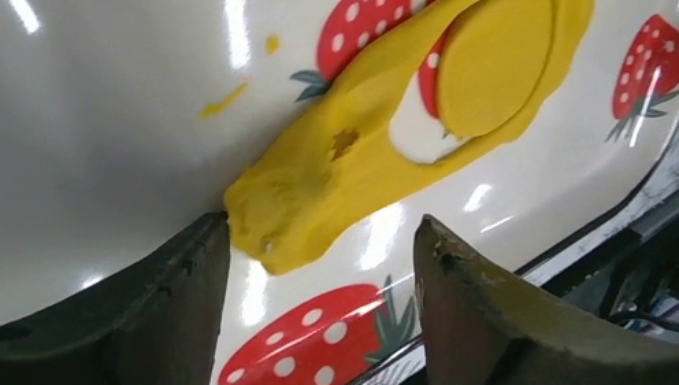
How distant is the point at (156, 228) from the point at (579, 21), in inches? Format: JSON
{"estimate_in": 6.4}
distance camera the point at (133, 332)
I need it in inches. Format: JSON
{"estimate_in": 3.0}
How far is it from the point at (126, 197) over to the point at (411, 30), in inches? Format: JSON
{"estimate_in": 3.4}
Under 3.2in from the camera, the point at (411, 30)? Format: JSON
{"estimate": false}
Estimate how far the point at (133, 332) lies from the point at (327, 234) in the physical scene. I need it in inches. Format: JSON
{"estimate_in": 4.1}
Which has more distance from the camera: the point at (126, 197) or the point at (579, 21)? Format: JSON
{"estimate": "point at (579, 21)"}
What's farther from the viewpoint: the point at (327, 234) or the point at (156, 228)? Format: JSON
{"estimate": "point at (327, 234)"}
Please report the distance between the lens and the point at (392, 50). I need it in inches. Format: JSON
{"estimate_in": 6.2}
